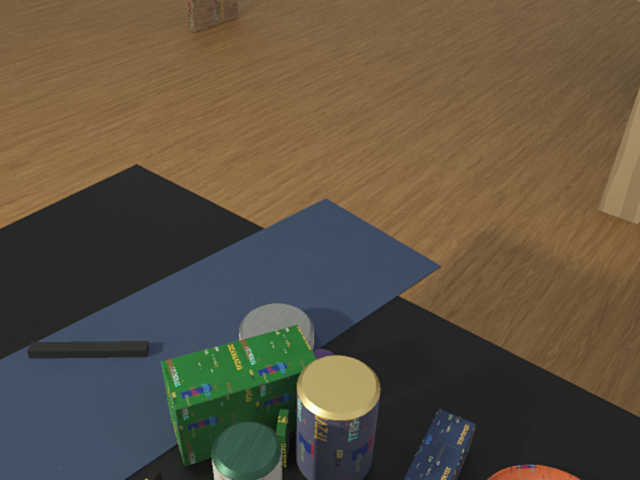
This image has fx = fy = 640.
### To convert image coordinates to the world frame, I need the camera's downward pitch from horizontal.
Approximately 36 degrees.

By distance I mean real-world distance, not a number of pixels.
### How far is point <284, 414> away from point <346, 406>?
Approximately 8.8 cm.

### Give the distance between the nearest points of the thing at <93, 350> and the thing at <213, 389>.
Approximately 9.4 cm.

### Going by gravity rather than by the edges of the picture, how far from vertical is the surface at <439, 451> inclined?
Approximately 90 degrees.

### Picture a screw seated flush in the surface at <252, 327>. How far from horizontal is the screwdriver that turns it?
Approximately 90 degrees.

